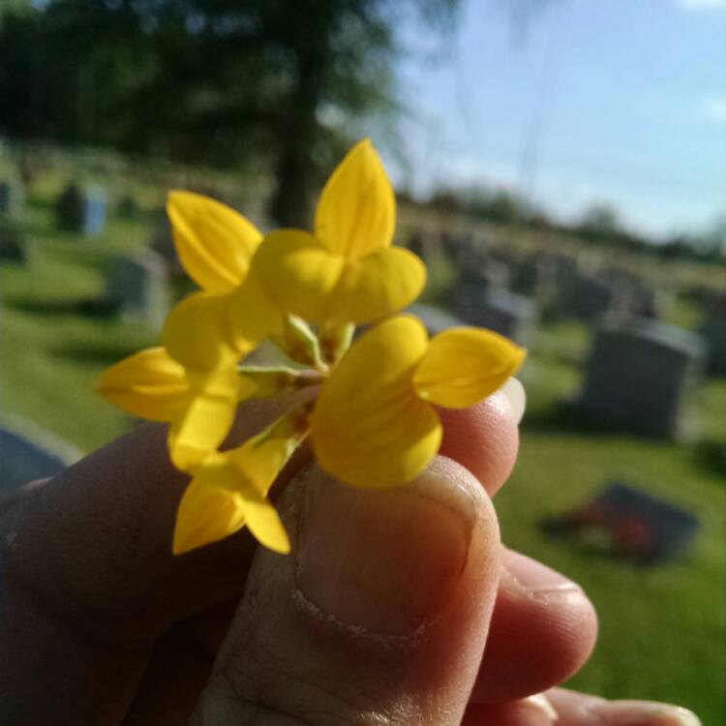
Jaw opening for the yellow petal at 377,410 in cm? 1.0 cm
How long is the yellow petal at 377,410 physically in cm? 1.4 cm
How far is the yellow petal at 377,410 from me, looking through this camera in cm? 10.0 cm
